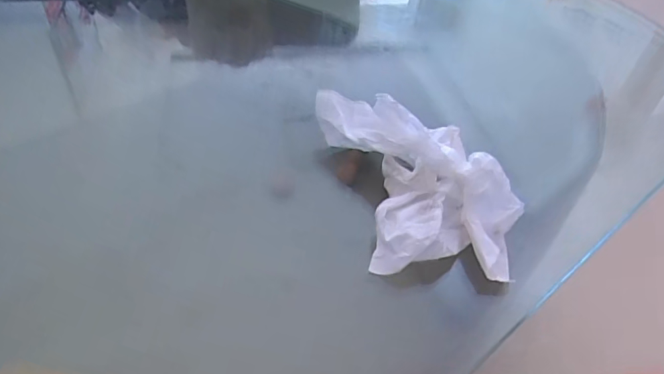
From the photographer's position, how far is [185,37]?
4.707ft

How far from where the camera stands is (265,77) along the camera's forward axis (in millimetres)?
1717

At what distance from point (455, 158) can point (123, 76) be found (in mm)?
1624

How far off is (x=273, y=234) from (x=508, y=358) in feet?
3.087

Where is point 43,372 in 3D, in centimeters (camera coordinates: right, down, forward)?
(-25.0, 16.2, 41.4)

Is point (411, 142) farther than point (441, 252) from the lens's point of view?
Yes

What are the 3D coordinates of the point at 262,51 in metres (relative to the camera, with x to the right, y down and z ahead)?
(-0.212, -0.414, 1.460)

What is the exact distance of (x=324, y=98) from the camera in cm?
52.8

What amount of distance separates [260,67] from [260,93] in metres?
0.159

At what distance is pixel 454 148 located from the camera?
46.7 cm

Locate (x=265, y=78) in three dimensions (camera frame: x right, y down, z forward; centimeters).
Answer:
(-23.7, -39.1, 171.8)

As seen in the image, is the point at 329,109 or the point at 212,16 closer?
the point at 329,109

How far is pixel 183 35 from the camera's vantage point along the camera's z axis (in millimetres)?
1424

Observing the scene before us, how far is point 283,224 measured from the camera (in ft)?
3.656

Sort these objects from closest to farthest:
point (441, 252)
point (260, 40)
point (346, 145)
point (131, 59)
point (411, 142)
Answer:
point (441, 252) < point (411, 142) < point (346, 145) < point (260, 40) < point (131, 59)

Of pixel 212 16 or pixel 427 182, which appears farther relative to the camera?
pixel 212 16

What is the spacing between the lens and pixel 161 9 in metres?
1.358

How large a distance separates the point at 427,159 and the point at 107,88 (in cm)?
168.7

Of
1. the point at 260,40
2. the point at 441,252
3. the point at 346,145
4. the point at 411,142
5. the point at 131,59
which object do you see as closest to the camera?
the point at 441,252

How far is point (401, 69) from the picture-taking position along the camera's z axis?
6.168 feet

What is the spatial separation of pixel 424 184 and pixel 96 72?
1662 millimetres

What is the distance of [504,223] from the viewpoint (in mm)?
446

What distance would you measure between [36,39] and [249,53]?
677 mm
